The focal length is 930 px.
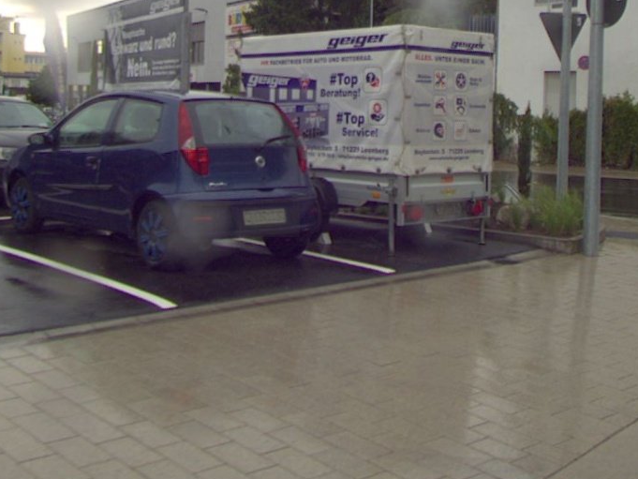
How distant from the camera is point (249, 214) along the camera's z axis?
7674 millimetres

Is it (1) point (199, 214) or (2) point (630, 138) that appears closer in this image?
(1) point (199, 214)

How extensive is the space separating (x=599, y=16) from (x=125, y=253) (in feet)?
76.0

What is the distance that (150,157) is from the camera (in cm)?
770

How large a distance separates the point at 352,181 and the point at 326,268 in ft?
5.54

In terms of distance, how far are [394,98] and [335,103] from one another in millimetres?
825

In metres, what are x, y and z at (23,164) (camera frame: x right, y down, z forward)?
(-2.98, -0.73, 9.24)

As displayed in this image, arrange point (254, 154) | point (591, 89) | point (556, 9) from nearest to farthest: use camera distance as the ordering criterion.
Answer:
point (254, 154) → point (556, 9) → point (591, 89)

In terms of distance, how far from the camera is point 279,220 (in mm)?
7860

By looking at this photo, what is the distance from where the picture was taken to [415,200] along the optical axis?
9043 mm

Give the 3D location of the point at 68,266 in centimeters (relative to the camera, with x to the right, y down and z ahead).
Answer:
(-200, 20, 741)

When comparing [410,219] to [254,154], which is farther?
[410,219]

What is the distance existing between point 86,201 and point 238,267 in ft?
5.64

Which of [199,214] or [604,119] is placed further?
[604,119]

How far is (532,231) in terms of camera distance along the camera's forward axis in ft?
33.5

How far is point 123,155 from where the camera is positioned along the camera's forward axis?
7991 millimetres

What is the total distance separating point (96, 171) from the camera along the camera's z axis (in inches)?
325

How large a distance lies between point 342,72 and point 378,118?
2.22 ft

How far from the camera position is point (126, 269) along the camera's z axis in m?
7.53

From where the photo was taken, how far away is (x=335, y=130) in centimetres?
956

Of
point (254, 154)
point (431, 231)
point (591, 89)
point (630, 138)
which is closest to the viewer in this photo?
point (254, 154)

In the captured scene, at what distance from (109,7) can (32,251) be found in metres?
8.09

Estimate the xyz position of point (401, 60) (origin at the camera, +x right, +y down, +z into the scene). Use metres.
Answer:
(0.79, -1.65, 8.83)
